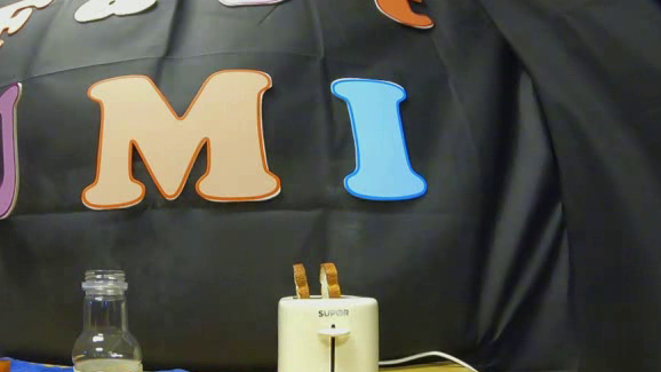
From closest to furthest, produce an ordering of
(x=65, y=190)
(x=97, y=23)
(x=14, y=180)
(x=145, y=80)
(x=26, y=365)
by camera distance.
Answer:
(x=26, y=365), (x=14, y=180), (x=65, y=190), (x=145, y=80), (x=97, y=23)

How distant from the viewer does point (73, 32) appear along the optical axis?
2.229 feet

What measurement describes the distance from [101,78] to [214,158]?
341mm

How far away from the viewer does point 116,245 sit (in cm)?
55.0

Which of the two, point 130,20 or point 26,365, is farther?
point 130,20

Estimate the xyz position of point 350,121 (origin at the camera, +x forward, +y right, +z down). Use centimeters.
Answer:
(69.1, 4.2, -13.9)

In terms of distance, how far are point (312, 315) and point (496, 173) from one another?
1.732 ft

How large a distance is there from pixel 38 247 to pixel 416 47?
0.935m

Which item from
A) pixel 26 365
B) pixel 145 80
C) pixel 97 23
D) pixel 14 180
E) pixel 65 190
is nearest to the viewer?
pixel 26 365

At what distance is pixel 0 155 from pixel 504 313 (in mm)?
1052

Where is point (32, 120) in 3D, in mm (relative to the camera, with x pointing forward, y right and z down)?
(582, -592, -211)

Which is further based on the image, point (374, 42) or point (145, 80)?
point (374, 42)

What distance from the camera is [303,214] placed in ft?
2.043

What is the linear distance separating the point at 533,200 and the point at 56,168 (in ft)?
3.073

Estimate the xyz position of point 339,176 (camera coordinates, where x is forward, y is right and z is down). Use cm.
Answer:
(65.3, 1.6, -1.9)

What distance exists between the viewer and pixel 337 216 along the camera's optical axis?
632mm

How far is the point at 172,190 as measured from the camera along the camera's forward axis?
1.917ft

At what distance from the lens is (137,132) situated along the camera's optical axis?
595mm

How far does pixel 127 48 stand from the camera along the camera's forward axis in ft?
2.212

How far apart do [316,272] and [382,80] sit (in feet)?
1.510

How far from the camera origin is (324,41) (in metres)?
0.751

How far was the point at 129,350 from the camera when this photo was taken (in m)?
0.223
